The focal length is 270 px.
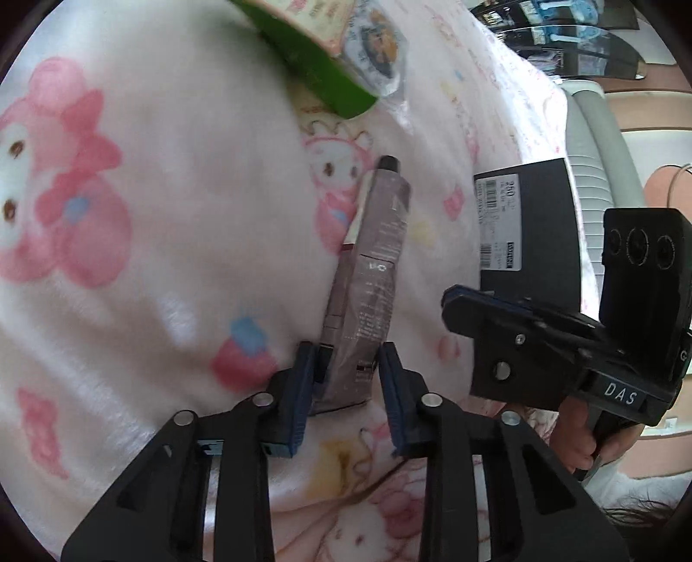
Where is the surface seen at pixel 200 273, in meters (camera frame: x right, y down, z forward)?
(-0.044, -0.003, 0.073)

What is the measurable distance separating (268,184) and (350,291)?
0.053 meters

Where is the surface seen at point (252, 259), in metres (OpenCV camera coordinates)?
(-0.031, -0.008, 0.086)

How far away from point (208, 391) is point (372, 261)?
0.268 ft

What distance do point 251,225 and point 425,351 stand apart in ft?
0.392

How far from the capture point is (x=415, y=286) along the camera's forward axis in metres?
0.147

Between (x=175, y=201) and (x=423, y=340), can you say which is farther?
(x=423, y=340)

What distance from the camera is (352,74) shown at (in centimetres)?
8.8

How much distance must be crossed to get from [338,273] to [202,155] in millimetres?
71

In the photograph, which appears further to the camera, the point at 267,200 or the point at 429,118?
the point at 429,118

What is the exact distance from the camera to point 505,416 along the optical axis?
6.2 centimetres

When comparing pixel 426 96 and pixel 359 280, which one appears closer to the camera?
pixel 359 280

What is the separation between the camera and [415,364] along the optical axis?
14.3 cm

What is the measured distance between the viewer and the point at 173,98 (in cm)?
5.9

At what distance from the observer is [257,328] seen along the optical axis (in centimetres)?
8.7

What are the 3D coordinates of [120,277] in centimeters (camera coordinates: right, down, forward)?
(-6.3, -0.1, 5.5)

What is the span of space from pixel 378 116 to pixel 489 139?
0.244 m

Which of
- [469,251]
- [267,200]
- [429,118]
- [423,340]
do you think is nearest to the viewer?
[267,200]

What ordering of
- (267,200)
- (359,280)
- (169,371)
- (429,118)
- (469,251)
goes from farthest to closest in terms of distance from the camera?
1. (469,251)
2. (429,118)
3. (359,280)
4. (267,200)
5. (169,371)

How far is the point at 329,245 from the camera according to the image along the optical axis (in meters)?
0.109

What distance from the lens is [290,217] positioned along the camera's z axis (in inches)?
3.80

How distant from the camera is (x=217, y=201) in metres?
0.076

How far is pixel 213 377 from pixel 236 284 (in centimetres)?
3.2
